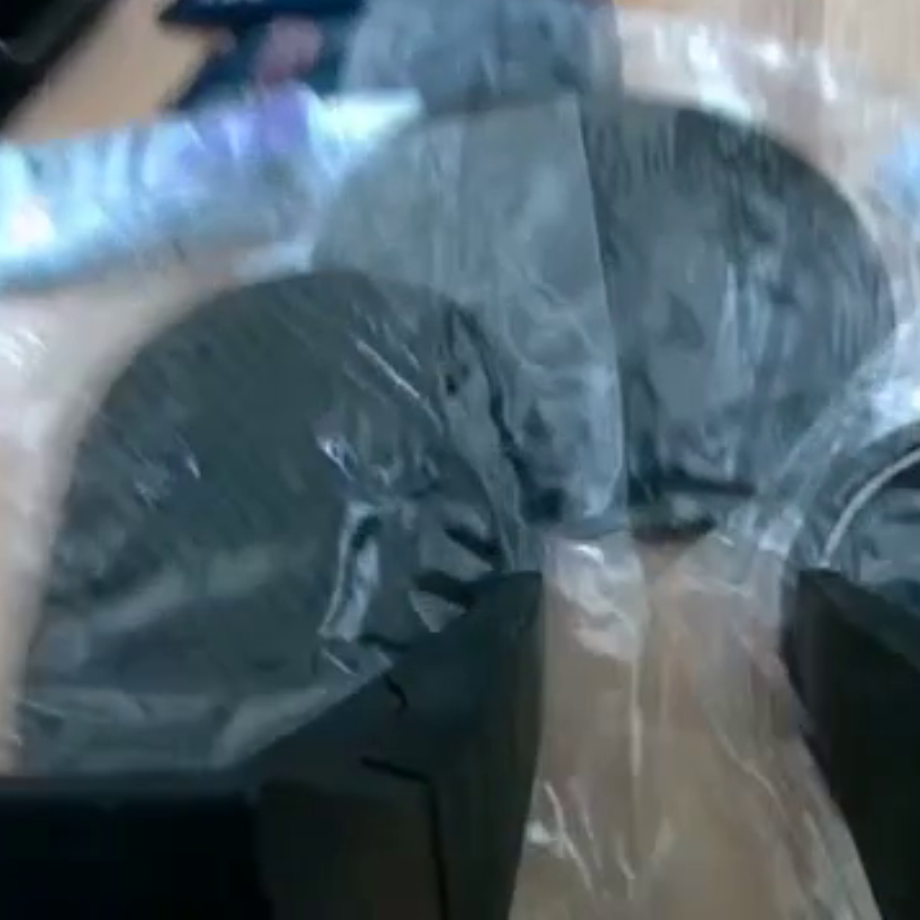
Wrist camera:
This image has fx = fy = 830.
How far are the fingers' ends from the pouches located at (610, 433)?
1.0 inches.
Which horizontal and vertical shift centers the end effector on the white tube located at (150, 186)?
[A] 3.7 inches right and 2.0 inches down [B] 3.7 inches right and 2.0 inches up [C] 3.7 inches left and 2.0 inches down [D] 3.7 inches left and 2.0 inches up
[D]
Is the gripper going to be short of the white tube located at (150, 186) even after moving 1 inch in the direction it points?
[A] Yes [B] No
[A]
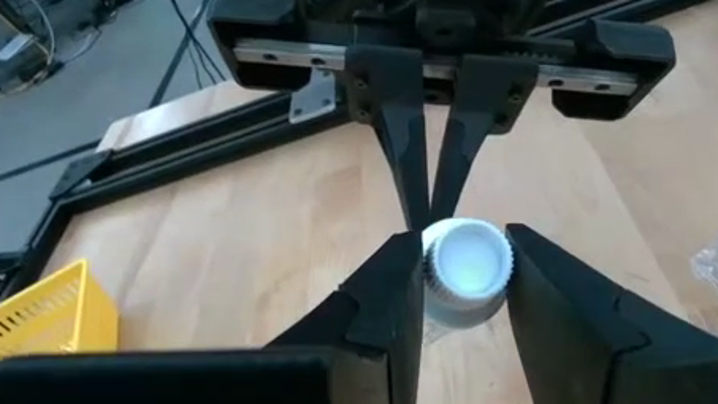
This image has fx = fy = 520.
How far are the fingers' ends from the round white cap located at (468, 260)?
0.5 inches.
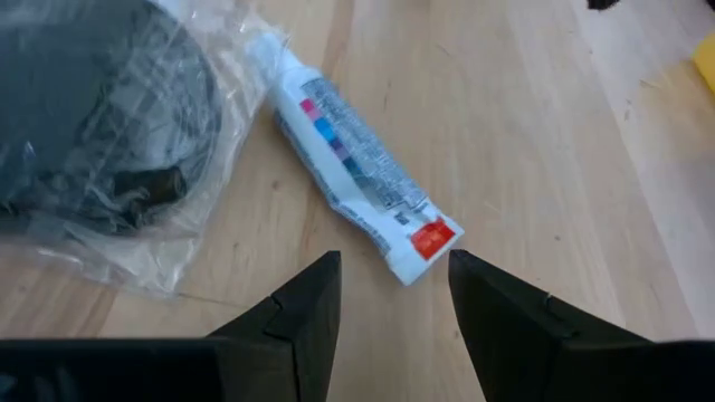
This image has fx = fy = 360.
How far are the fingers' ends from the small white tube?
[A] 3.5 inches [B] 2.2 inches [C] 0.9 inches [D] 1.4 inches
[D]
